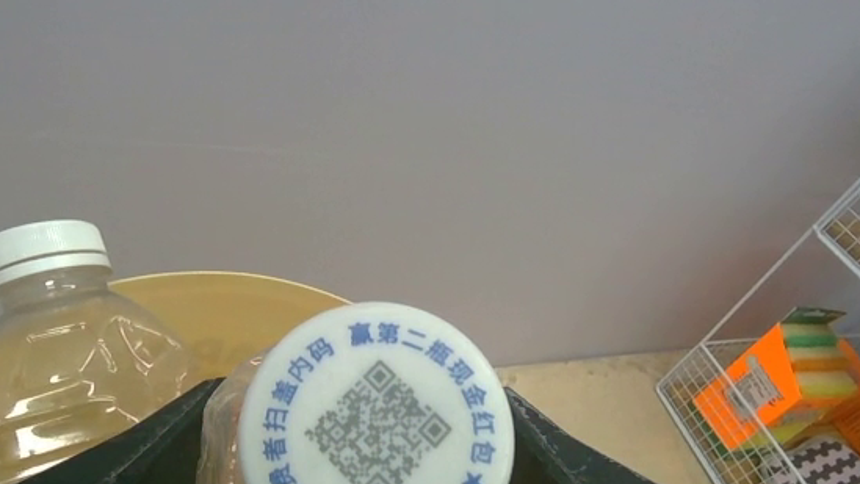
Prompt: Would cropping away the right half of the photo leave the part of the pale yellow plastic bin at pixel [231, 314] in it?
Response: yes

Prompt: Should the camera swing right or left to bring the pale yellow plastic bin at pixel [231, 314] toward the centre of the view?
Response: left

